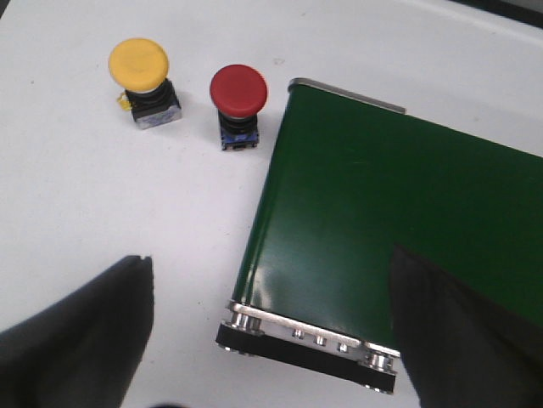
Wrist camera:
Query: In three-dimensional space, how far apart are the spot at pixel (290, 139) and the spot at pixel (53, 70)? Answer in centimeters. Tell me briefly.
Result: Estimated: 21.3 cm.
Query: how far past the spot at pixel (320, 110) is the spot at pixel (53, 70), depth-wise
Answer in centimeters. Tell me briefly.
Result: The gap is 6.1 cm.
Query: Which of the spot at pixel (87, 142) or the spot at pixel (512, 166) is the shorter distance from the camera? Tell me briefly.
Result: I'd say the spot at pixel (512, 166).
